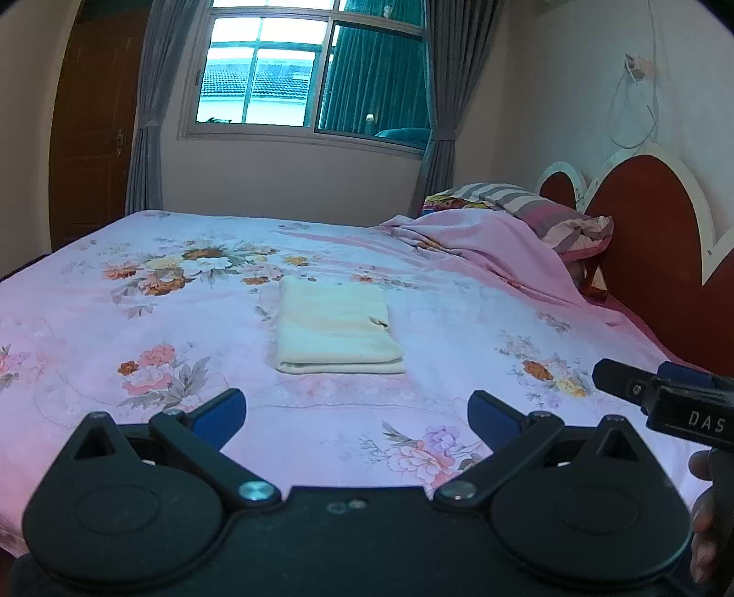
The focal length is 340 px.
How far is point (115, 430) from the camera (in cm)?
7.1
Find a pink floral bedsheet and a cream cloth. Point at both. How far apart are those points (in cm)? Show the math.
Pink floral bedsheet: at (138, 322), depth: about 48.1 cm
Cream cloth: at (338, 329), depth: about 52.8 cm
Gap across the image: about 33.7 cm
Depth gap = 52.8 - 48.1 = 4.7 cm
Straight-line distance = sqrt(gap across the image^2 + depth gap^2) = sqrt(33.7^2 + 4.7^2) = 34.0 cm
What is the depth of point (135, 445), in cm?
7.7
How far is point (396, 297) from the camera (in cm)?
73.8
